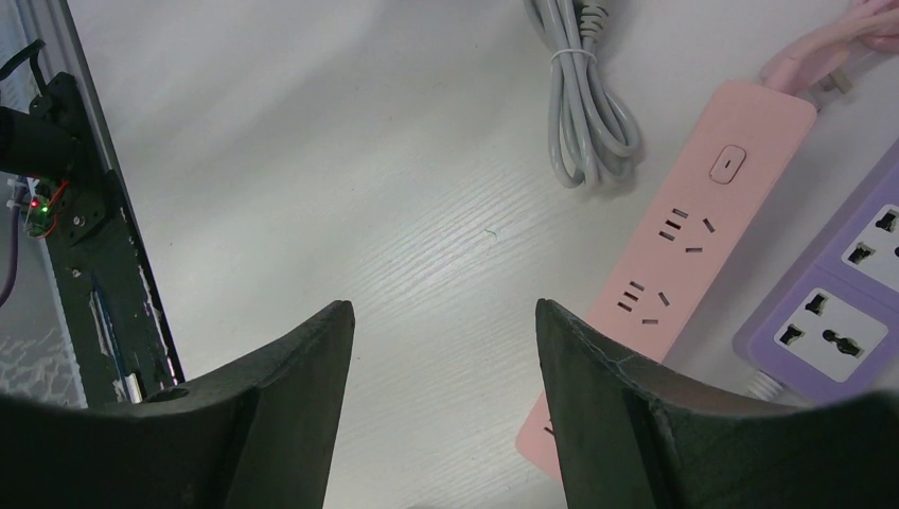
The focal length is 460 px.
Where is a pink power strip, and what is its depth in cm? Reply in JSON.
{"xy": [754, 124], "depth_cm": 21.6}
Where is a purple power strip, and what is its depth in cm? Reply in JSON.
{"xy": [818, 334], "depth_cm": 22.0}
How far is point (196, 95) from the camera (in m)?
0.441
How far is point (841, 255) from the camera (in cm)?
22.0
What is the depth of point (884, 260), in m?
0.214
